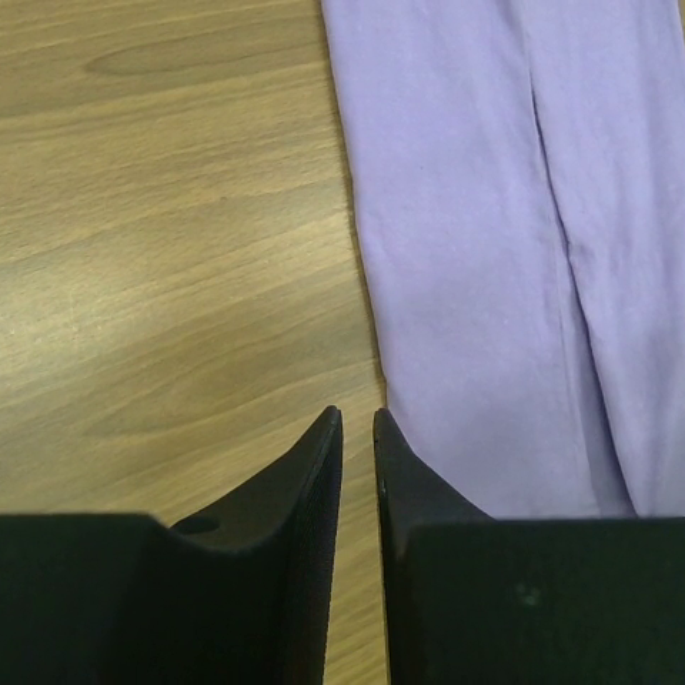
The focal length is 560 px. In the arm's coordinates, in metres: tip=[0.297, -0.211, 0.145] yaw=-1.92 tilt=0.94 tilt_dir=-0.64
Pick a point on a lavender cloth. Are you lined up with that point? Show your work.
Lavender cloth: at (523, 132)
Going straight down, the gripper lands at: (270, 390)
Offset right in the image ≈ 0.139 m
Offset up in the image ≈ 0.141 m
Image right, in the arm's axes = (cos(yaw), sin(yaw)) = (cos(-1.92), sin(-1.92)) = (-0.342, -0.940)
Image up, in the arm's axes = (-sin(yaw), cos(yaw)) = (0.940, -0.342)
Move = offset right · image right + offset up · image up = 0.139 · (-0.342, -0.940) + 0.141 · (0.940, -0.342) = (0.085, -0.179) m
Target = tip + move = (0.297, -0.211) + (0.085, -0.179) = (0.382, -0.390) m
Distance to move = √(0.085² + (-0.179)²) = 0.198 m
Lined up (within 0.02 m)? 0.198 ≥ 0.02, so no
